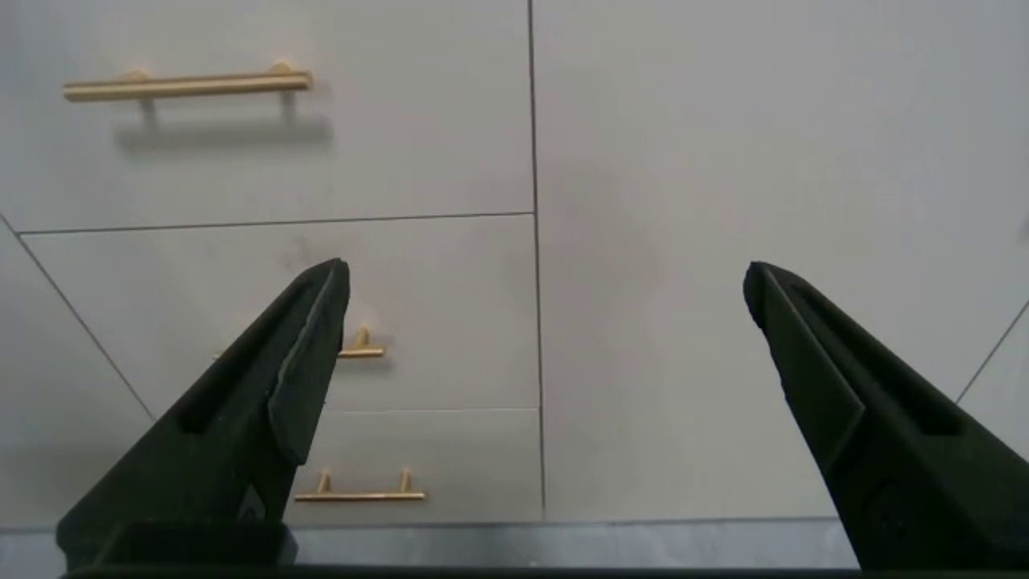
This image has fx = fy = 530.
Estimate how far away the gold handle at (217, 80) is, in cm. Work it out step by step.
Physical span ≈ 14.1 cm
Endpoints: (63, 89), (312, 75)
Span in the image = √((312 − 63)² + (89 − 75)²) = 249 px
Distance = focal length × physical span / span in the image = 530 × 14.1 / 249 = 30.0 cm
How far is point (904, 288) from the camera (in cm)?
41.8
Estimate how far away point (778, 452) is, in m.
0.57
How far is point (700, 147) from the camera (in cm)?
33.7
